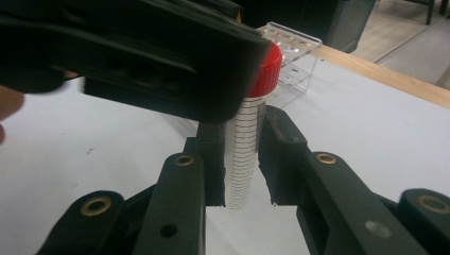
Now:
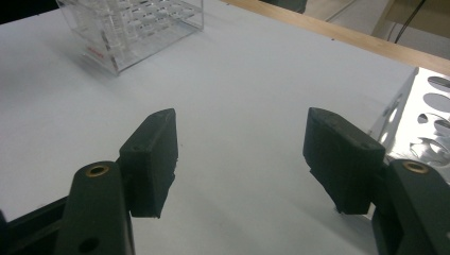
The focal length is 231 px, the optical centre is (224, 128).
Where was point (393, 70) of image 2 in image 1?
out of view
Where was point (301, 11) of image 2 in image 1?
[353, 49]
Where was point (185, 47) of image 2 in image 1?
[292, 116]
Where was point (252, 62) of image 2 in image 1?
[378, 145]
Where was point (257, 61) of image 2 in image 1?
[384, 144]
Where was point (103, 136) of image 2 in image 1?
[227, 245]
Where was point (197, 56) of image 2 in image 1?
[311, 131]
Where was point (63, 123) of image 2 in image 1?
hidden
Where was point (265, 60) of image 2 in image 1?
[394, 143]
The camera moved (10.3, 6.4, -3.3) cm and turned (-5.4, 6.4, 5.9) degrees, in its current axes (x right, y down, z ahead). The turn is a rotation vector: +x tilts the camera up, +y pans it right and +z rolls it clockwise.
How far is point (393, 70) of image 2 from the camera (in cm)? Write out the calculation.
Match in image 1: out of view, so can't triangulate
Estimated depth: about 29.5 cm
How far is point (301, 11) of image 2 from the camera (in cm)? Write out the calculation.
Match in image 1: (353, 49)
Lens distortion: small
Corrected for the turn = (353, 49) rotated by (5.4, -6.4, -5.9) degrees = (316, 17)
Disparity in x = 316 - 301 = 15 px
Pixels from centre = 316 - 224 = 92 px
Depth = (focal length * move right - pixels from centre * move ahead) / disparity = (231 * 10.3 - 92 * (-3.3)) / 15 = (2379.3 - (-303.6)) / 15 = 2682.9 / 15 = 178.9 cm
